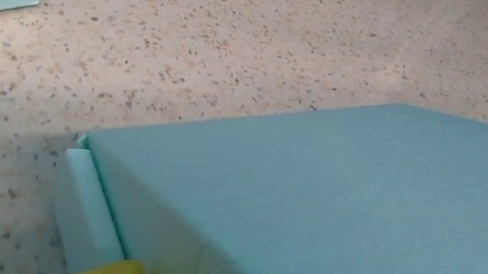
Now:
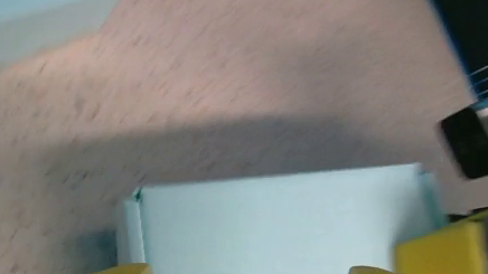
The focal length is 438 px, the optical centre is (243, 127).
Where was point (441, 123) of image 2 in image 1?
moved
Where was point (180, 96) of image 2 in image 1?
[152, 74]
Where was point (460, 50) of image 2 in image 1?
out of view
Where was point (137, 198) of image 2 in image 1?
moved
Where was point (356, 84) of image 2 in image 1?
[434, 71]
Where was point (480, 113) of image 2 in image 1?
out of view
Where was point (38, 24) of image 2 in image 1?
out of view
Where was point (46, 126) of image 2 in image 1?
out of view
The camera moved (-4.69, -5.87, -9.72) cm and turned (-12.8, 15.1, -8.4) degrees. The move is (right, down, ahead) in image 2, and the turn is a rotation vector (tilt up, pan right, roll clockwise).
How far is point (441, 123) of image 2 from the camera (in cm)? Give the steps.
Match in image 1: it moved, so can't triangulate
Depth ~ 27.4 cm
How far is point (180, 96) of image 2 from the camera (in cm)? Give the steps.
Match in image 1: (152, 74)
Lens distortion: small
Without the rotation = (152, 74) rotated by (12.8, -15.1, 8.4) degrees = (30, -65)
Parallax in y = -65 - 96 = -161 px
Pixels from centre = -65 - 127 = -192 px
Depth = (focal length * move down - pixels from centre * move ahead) / parallax = (438 * (-5.87) - (-192) * (-9.72)) / (-161) = (-2571.06 - 1866.24) / (-161) = -4437.3 / (-161) = 27.6 cm
